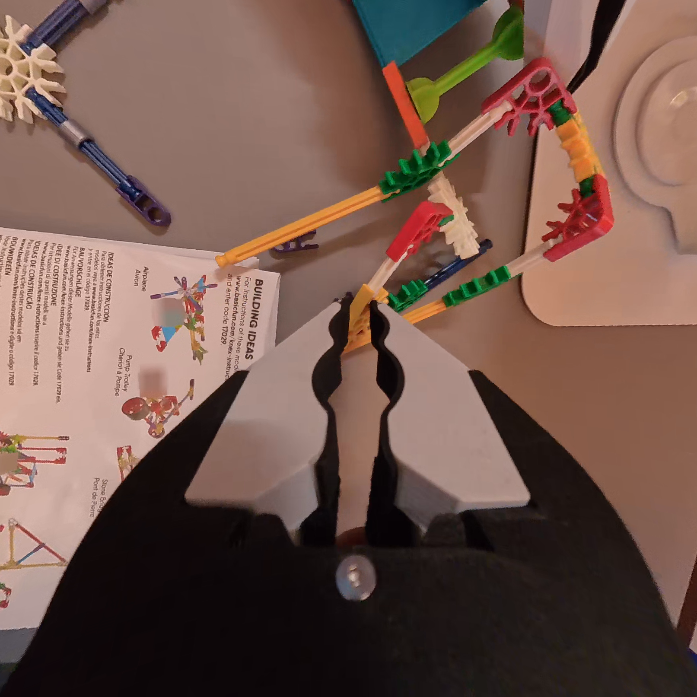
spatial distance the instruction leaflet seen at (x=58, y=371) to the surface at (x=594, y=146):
29.6 cm
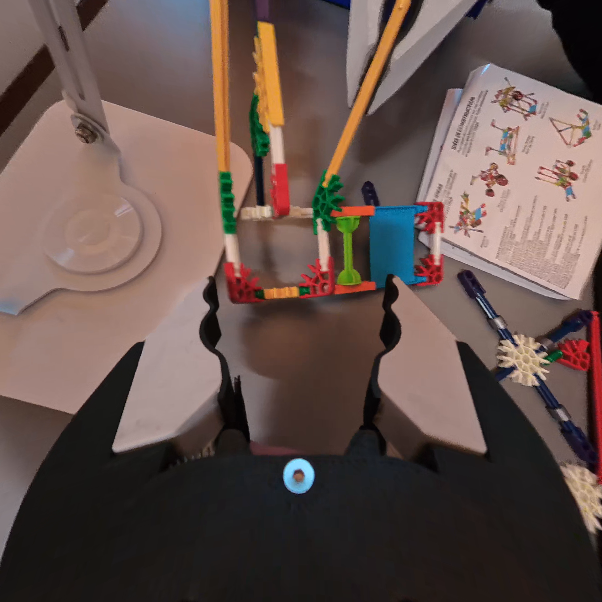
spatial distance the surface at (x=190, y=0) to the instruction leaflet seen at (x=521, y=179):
36.1 cm
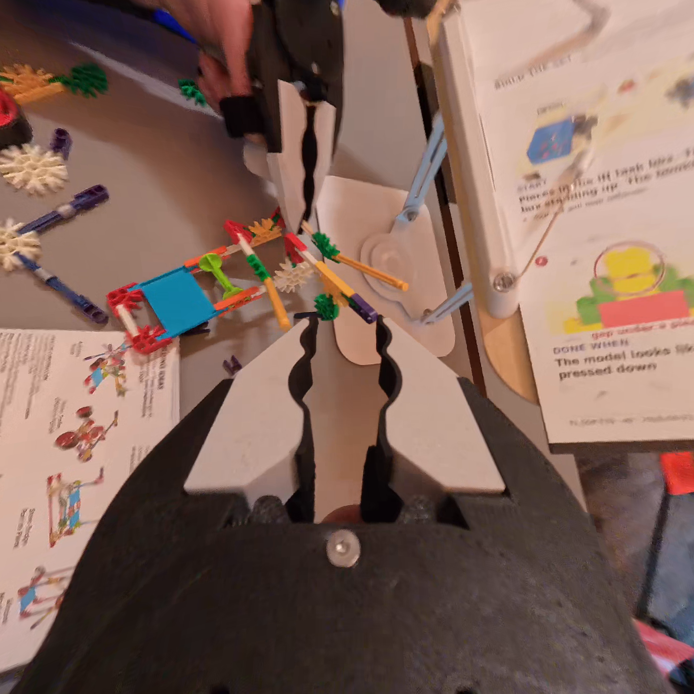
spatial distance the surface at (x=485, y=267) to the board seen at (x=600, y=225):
6.6 cm
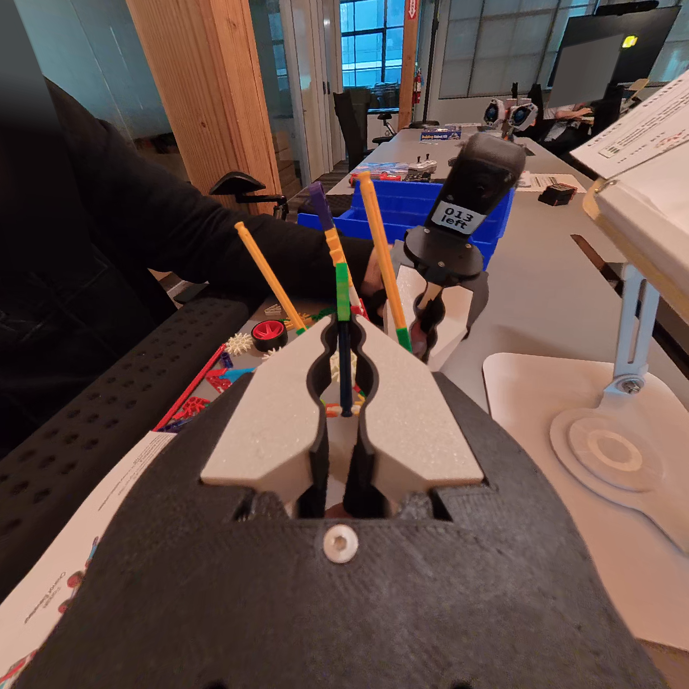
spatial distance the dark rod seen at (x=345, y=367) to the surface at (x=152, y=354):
29.2 cm
